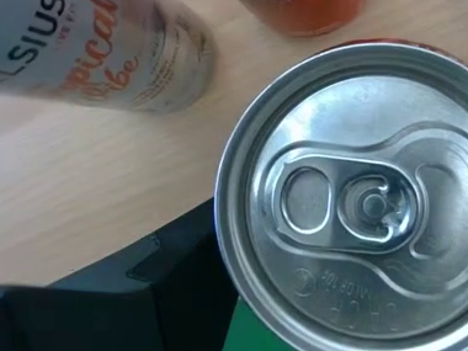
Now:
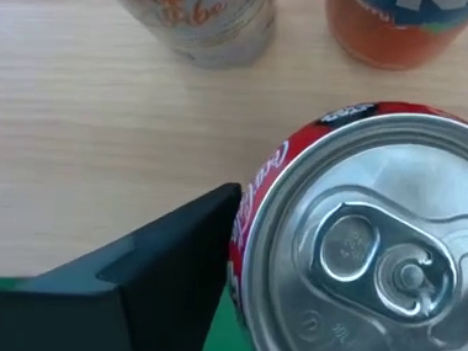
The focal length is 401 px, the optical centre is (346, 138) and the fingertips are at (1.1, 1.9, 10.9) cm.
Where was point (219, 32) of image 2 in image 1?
[152, 81]
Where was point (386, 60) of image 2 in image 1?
[320, 25]
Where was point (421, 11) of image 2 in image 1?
out of view
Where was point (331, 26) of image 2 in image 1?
[259, 19]
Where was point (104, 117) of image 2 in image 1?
[117, 194]
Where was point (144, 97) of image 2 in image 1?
[141, 161]
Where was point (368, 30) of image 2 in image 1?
[277, 10]
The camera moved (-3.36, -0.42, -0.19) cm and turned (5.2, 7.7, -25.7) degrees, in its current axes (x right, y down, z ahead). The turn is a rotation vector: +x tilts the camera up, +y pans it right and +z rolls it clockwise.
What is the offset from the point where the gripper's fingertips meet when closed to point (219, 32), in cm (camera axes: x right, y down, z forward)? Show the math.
In image 1: (152, 81)
Lens distortion: small
Without the rotation = (152, 81) rotated by (-5.2, -7.7, 25.7) degrees = (126, 19)
Shift in x = 126 - 219 = -93 px
Pixels from centre = 126 - 346 = -220 px
Depth = (focal length * move right - pixels from centre * move ahead) / shift = (401 * (-3.36) - (-220) * (-0.19)) / (-93) = (-1347.36 - 41.8) / (-93) = -1389.16 / (-93) = 14.9 cm
Right of the camera = (x - centre x) * depth / focal length = (219 - 346) * 14.9 / 401 = -4.7 cm
Down from the camera = (y - centre y) * depth / focal length = (32 - 138) * 14.9 / 401 = -3.9 cm
Offset = (right, down, depth) - fingertips = (-4.7, -3.9, 14.9) - (1.1, 1.9, 10.9) = (-5.8, -5.8, 4.0) cm
Between the fingers? no
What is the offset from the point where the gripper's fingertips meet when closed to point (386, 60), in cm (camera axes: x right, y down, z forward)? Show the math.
In image 1: (320, 25)
Lens distortion: small
Without the rotation = (320, 25) rotated by (-5.2, -7.7, 25.7) degrees = (311, 50)
Shift in x = 311 - 386 = -75 px
Pixels from centre = 311 - 346 = -35 px
Depth = (focal length * move right - pixels from centre * move ahead) / shift = (401 * (-3.36) - (-35) * (-0.19)) / (-75) = (-1347.36 - 6.65) / (-75) = -1354.01 / (-75) = 18.1 cm
Right of the camera = (x - centre x) * depth / focal length = (386 - 346) * 18.1 / 401 = 1.8 cm
Down from the camera = (y - centre y) * depth / focal length = (60 - 138) * 18.1 / 401 = -3.5 cm
Offset = (right, down, depth) - fingertips = (1.8, -3.5, 18.1) - (1.1, 1.9, 10.9) = (0.7, -5.4, 7.2) cm
Between the fingers? no
